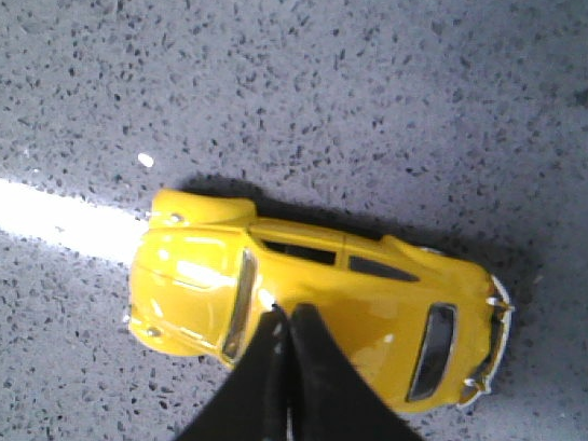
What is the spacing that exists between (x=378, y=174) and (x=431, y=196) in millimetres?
17

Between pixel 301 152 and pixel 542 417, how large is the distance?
0.109 metres

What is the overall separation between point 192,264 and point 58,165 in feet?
0.206

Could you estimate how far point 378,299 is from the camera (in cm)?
13.0

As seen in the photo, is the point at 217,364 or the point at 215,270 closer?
the point at 215,270

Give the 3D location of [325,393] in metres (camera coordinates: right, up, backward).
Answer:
(0.005, -0.026, -0.082)

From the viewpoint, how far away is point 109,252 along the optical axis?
0.554ft

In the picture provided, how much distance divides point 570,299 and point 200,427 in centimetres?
12.9

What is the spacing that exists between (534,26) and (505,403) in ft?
0.369

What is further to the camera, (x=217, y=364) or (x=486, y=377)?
(x=217, y=364)

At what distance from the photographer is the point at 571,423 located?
16.4 cm

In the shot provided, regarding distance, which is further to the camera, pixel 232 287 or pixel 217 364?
pixel 217 364

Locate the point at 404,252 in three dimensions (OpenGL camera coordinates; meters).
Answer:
(0.030, -0.009, -0.143)

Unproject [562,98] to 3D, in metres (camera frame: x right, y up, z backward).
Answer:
(0.077, 0.035, -0.153)

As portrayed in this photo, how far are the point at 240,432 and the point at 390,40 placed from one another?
0.399 feet

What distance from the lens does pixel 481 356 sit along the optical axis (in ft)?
0.470

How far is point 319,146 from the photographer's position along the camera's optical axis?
0.160m

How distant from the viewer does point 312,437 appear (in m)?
0.072

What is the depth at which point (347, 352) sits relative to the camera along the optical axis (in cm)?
12.6

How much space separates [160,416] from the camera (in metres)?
0.174

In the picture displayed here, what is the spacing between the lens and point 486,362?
14.7cm
